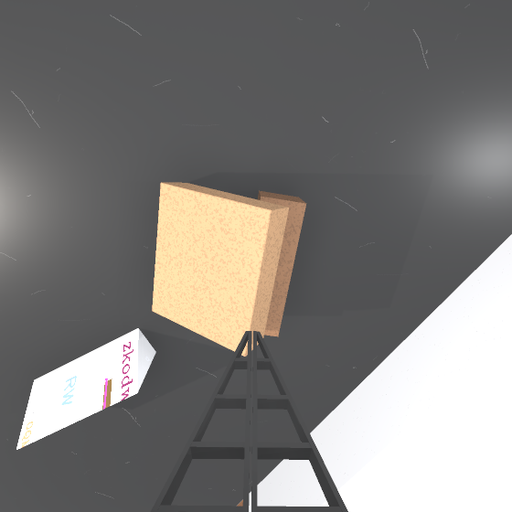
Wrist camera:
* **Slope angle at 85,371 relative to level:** 61 deg
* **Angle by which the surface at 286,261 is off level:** 0 deg
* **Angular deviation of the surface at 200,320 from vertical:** 59 deg
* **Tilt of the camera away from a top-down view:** 18 deg
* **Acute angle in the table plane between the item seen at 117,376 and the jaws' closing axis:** 28 deg
